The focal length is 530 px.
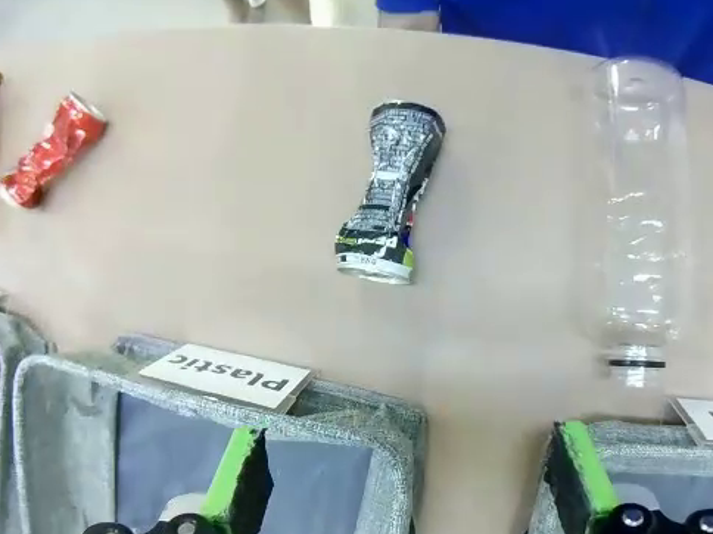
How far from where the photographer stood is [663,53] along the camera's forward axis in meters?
0.382

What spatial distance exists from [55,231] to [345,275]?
1.003 feet

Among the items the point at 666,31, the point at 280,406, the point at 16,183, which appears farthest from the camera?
the point at 16,183

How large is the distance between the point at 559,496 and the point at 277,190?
35.5 cm

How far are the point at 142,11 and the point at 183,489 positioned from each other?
171.5 cm

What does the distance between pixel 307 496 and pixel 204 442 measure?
96 millimetres

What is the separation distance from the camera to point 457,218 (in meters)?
0.400

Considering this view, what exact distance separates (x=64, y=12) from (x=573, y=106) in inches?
80.96

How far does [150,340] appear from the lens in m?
0.428

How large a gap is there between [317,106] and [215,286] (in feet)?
0.569

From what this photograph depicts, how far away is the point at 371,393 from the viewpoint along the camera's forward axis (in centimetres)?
38.6

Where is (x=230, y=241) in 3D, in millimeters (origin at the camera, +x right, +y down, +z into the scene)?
(-105, -21, 434)

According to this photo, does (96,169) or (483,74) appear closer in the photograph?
(483,74)

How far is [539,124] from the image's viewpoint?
399 mm

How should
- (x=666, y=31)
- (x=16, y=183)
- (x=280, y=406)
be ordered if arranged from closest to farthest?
1. (x=280, y=406)
2. (x=666, y=31)
3. (x=16, y=183)

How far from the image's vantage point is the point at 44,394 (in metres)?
0.360

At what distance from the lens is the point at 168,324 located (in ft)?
1.422

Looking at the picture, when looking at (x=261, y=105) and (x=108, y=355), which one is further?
(x=261, y=105)

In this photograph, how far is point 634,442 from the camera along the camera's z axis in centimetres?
29.4

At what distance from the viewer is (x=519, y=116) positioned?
40.4cm

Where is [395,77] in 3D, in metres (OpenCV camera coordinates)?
(0.031, -0.161, 0.430)

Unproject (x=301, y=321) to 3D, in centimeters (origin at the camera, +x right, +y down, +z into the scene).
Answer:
(-4.3, 4.2, 41.1)

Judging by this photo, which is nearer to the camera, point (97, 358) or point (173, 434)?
point (97, 358)
